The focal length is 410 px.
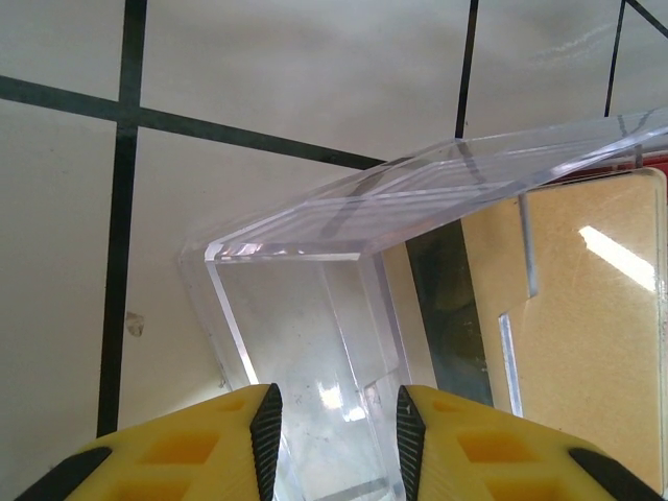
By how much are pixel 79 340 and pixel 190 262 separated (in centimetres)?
2.7

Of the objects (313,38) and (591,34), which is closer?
(313,38)

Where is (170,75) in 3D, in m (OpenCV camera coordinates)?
(-0.035, -0.038, 0.088)

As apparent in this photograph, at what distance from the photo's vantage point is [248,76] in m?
0.097

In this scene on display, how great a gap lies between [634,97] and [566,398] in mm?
183

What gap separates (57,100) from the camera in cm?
7.7

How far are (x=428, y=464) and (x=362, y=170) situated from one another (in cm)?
7.8

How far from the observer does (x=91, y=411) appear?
0.087m

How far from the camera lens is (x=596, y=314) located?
0.090 meters

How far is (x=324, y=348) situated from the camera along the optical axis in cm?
11.5

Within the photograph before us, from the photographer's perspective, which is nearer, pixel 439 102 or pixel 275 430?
pixel 275 430

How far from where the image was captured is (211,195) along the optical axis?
0.095m

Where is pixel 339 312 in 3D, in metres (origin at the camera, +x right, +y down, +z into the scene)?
(0.002, 0.017, 0.116)

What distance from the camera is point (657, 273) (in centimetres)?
8.3

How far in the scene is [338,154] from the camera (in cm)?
11.3

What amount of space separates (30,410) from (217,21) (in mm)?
90

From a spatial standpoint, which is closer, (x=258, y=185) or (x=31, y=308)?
(x=31, y=308)
